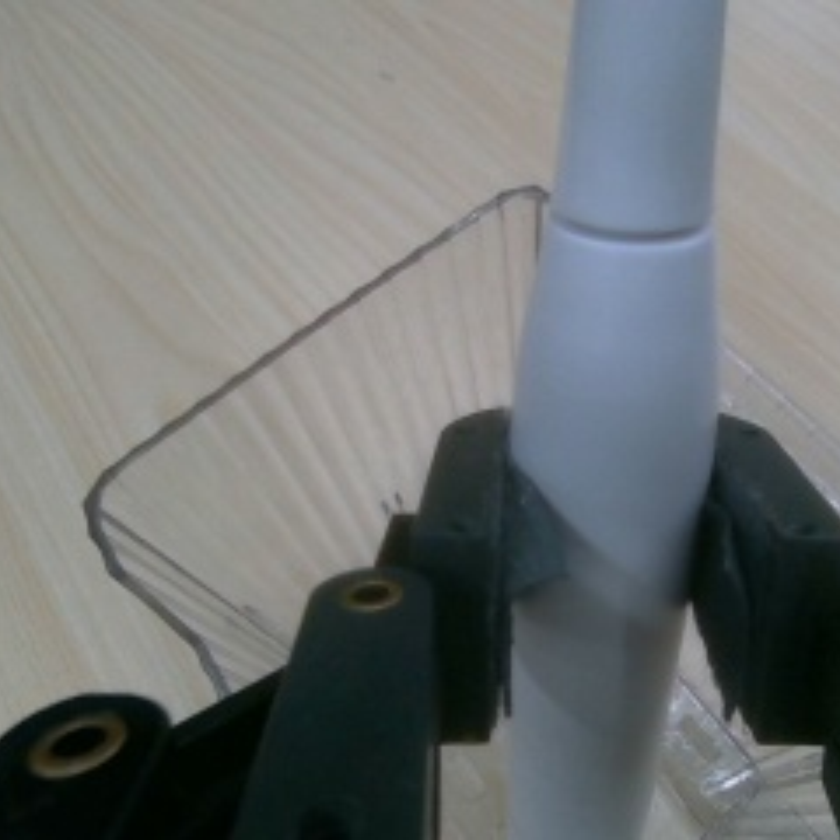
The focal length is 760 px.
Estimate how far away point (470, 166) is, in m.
0.30
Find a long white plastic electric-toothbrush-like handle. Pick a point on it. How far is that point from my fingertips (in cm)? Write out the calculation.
Where the fingertips would meet: at (586, 478), depth ≈ 11.2 cm
Long white plastic electric-toothbrush-like handle: at (617, 358), depth ≈ 8.2 cm
Forward = object depth - fingertip depth = 8.2 - 11.2 = -3.0 cm
Right of the fingertips ≈ 0.1 cm
Down from the fingertips ≈ -1.5 cm
Total distance = √(forward² + right² + down²) = √((-3.0)² + 0.1² + (-1.5)²) = 3.4 cm
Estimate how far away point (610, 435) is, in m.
0.09
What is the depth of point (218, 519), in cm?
22.5
